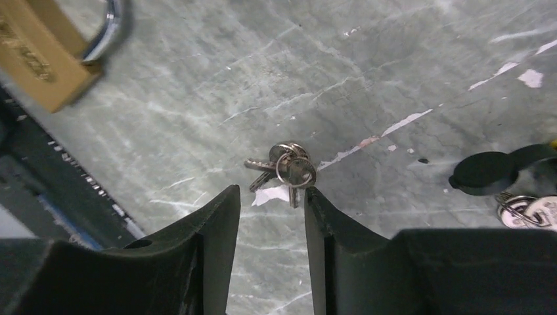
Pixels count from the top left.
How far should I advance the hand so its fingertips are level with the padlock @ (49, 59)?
Approximately 59 millimeters
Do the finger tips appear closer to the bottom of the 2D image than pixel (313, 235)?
No
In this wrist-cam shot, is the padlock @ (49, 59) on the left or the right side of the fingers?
Left
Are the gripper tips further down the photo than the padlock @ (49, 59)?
Yes
